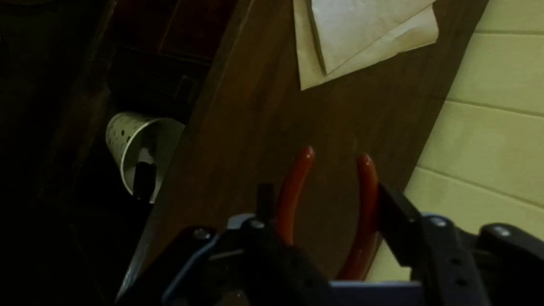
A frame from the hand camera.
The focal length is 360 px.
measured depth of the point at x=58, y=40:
368 millimetres
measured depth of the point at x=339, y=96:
293 millimetres
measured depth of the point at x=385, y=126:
349 millimetres
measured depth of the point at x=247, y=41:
223 millimetres
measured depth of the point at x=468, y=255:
100 millimetres
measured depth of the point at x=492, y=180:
369 millimetres
